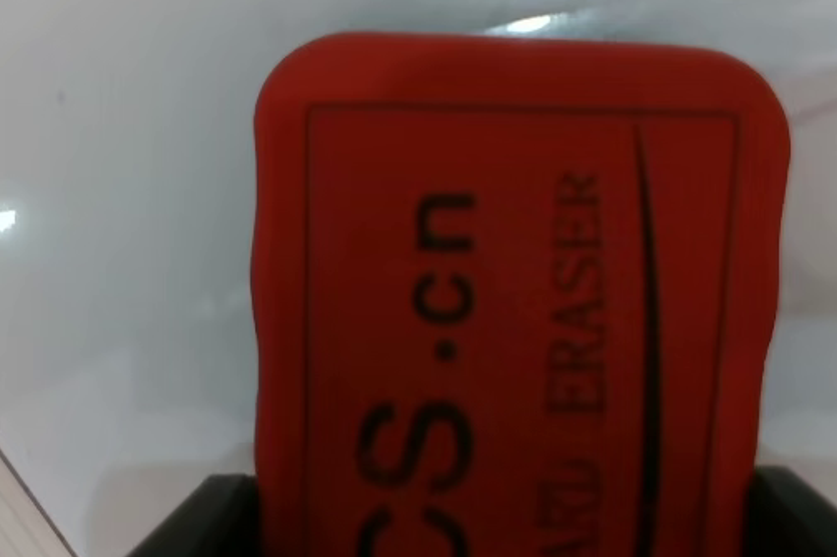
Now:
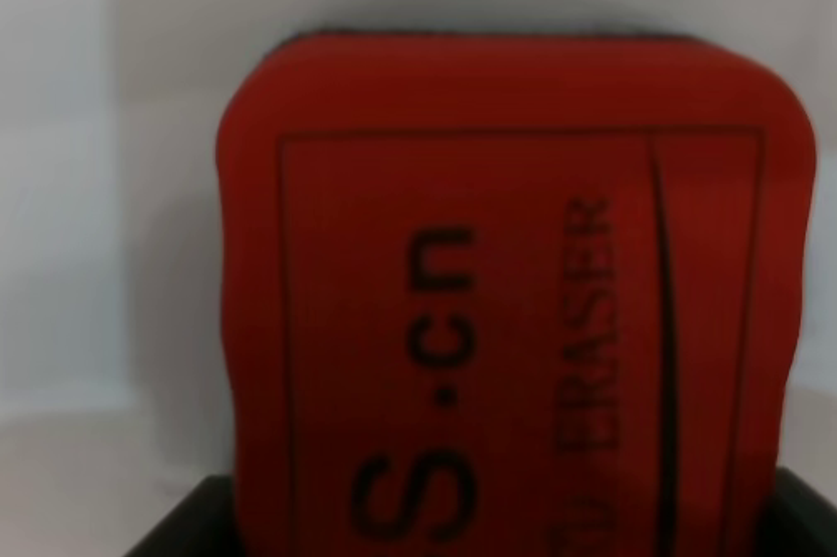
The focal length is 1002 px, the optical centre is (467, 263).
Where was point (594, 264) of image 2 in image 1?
moved
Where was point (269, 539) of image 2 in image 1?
moved
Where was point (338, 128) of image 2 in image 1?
moved
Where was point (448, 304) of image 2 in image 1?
moved
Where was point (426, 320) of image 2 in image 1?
moved
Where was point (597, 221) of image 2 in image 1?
moved
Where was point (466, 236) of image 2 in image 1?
moved
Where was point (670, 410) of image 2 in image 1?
moved
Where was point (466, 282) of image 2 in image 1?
moved
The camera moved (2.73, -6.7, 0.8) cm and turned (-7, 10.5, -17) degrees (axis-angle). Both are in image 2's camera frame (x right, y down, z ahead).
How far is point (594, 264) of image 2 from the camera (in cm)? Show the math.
Same point in image 1: it moved, so can't triangulate
Depth: about 10.1 cm
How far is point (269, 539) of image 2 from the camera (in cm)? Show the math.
Same point in image 1: it moved, so can't triangulate
Depth: about 10.6 cm
